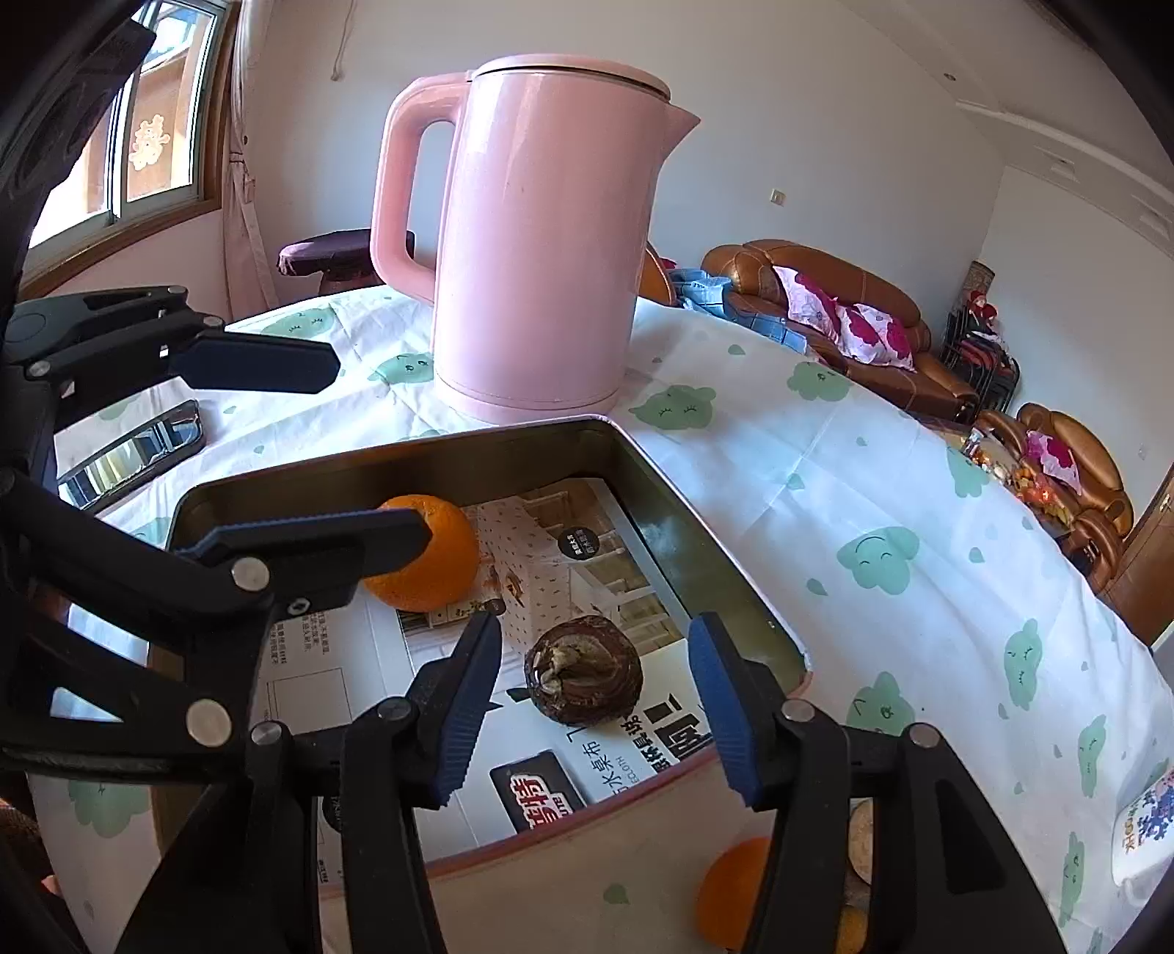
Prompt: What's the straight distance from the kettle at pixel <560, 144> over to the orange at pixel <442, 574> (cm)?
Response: The distance is about 21.0 cm.

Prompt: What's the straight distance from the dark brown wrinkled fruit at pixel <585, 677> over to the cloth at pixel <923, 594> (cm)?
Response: The distance is about 22.0 cm.

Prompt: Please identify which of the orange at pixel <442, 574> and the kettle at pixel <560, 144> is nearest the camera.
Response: The orange sits closer.

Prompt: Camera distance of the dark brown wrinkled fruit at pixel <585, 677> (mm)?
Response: Roughly 135 mm.

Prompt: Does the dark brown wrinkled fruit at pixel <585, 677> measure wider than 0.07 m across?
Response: no

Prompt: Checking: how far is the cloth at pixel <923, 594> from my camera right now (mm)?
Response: Around 217 mm.

